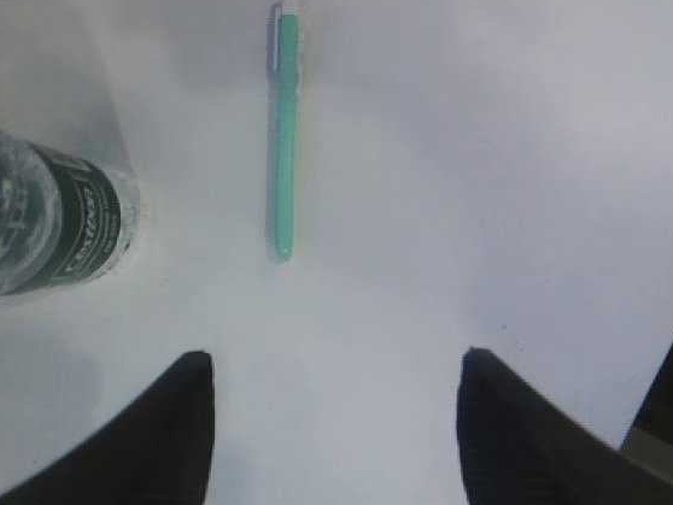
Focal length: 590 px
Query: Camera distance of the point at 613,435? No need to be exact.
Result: About 11 in.
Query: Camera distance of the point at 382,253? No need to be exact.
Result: About 12 in.
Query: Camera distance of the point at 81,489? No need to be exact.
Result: About 3 in.
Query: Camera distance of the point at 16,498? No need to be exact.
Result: About 3 in.
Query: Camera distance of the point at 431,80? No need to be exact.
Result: About 11 in.
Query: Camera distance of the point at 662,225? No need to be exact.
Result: About 11 in.
